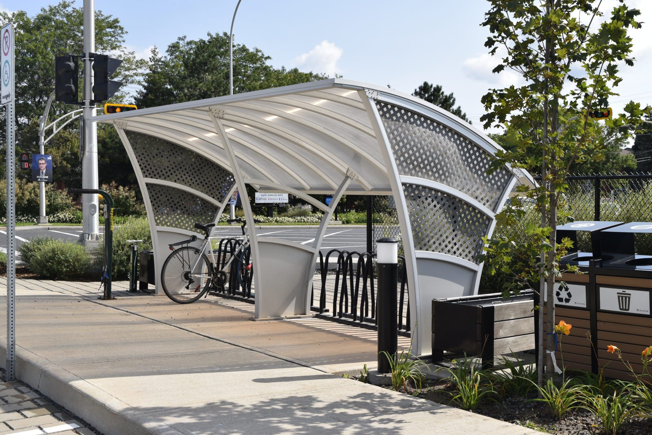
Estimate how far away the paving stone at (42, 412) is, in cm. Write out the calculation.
Opposite edges: (22, 414), (57, 408)
Actual size ≈ 25.9 cm
Size in pixels = sqrt((57 - 22)^2 + (414 - 408)^2) = 36 px
Focal length ≈ 640 px
Depth = focal length * actual size / size in pixels = 640 * 25.9 / 36 = 460.4 cm
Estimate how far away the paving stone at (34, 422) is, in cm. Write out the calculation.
Opposite edges: (9, 426), (56, 418)
Actual size ≈ 32.8 cm
Size in pixels = sqrt((56 - 9)^2 + (426 - 418)^2) = 48 px
Depth = focal length * actual size / size in pixels = 640 * 32.8 / 48 = 437.3 cm
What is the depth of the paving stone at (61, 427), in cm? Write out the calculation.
Opposite edges: (43, 431), (79, 425)
Actual size ≈ 24.7 cm
Size in pixels = sqrt((79 - 43)^2 + (431 - 425)^2) = 36 px
Depth = focal length * actual size / size in pixels = 640 * 24.7 / 36 = 439.1 cm
